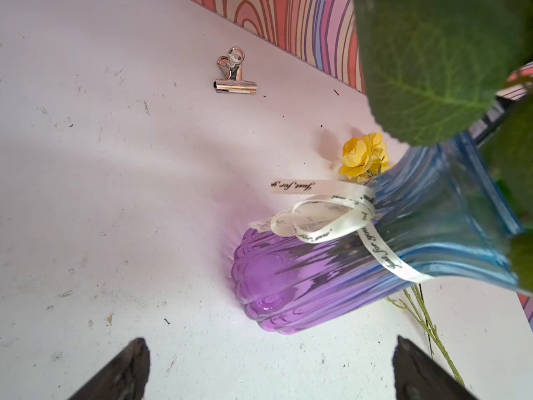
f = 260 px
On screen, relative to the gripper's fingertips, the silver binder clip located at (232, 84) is higher.
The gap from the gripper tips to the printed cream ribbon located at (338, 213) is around 8.8 cm.
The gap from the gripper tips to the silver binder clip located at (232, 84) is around 34.0 cm.
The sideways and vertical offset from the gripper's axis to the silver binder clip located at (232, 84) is 4.8 cm left and 6.6 cm up.
